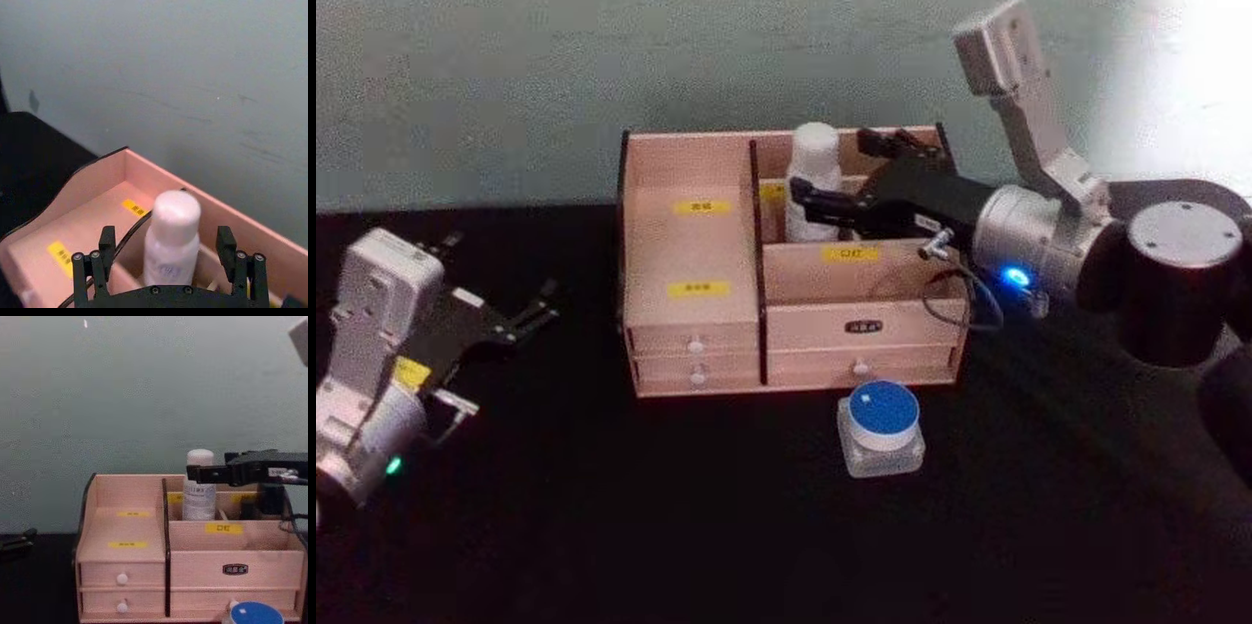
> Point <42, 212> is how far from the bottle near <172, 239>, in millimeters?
179 mm.
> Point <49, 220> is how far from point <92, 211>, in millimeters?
52 mm.
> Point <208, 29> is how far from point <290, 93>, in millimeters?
122 mm.
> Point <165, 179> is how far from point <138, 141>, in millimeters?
176 mm.
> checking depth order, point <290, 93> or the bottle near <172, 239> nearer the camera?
The bottle near <172, 239>.
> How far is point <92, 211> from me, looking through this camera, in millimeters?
322 mm.
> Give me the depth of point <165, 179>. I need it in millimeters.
313 mm.
